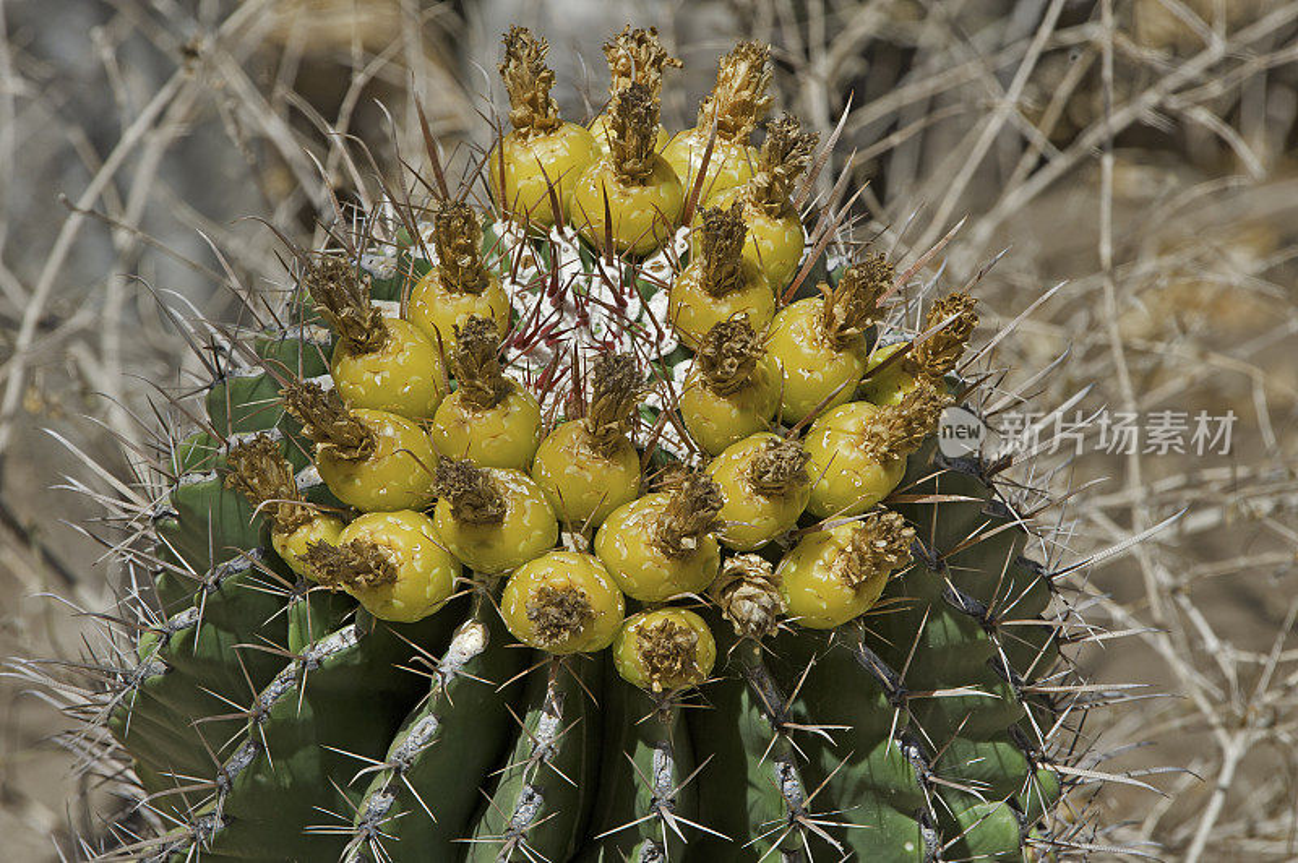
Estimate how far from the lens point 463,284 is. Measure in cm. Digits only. 43.0
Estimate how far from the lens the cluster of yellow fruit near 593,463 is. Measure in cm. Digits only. 40.2
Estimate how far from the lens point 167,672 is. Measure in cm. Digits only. 44.8
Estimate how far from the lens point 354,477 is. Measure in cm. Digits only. 40.7
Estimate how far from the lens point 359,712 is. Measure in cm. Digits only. 43.2
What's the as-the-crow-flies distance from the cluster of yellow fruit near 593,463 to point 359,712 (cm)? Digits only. 9.0
